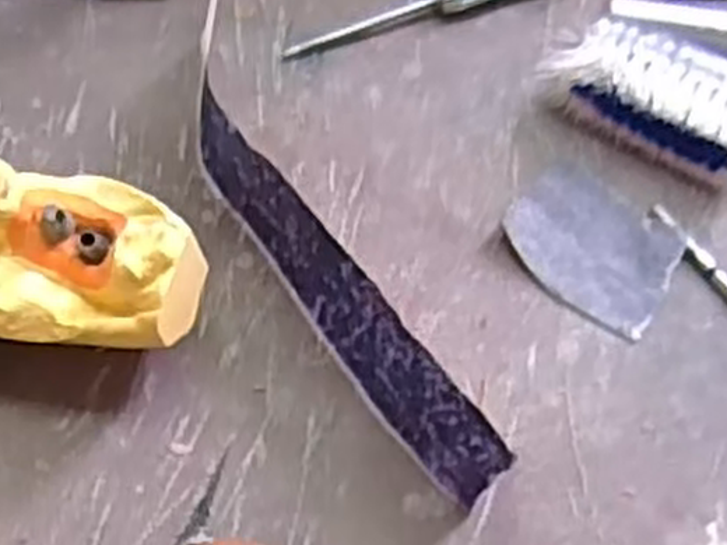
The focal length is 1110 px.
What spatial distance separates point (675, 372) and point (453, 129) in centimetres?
5.7

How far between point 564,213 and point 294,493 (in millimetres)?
69

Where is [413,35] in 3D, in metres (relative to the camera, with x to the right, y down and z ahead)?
(0.009, -0.044, 0.213)

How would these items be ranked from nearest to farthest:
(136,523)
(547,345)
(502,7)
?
1. (136,523)
2. (547,345)
3. (502,7)

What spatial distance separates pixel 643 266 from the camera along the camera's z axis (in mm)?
196

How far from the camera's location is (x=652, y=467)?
18.1cm

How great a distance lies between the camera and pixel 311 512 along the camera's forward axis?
0.17 m

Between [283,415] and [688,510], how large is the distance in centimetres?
6.4

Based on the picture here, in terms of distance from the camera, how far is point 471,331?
0.19m

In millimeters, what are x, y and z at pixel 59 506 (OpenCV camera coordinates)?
(-46, 36, 163)

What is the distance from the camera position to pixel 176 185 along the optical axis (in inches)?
7.53

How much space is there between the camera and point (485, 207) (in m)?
0.20

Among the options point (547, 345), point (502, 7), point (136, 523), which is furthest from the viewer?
point (502, 7)

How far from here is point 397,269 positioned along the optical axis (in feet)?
0.62

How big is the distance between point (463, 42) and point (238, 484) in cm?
9.5

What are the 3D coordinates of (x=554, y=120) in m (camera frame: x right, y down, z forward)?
(0.034, -0.027, 0.208)

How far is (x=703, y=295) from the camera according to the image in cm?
19.6

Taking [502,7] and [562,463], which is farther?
[502,7]

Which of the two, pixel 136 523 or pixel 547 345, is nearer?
pixel 136 523

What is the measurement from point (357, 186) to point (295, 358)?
0.113 feet

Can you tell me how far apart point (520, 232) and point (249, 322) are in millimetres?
49

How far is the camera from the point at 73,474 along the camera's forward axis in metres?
0.17

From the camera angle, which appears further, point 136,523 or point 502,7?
point 502,7
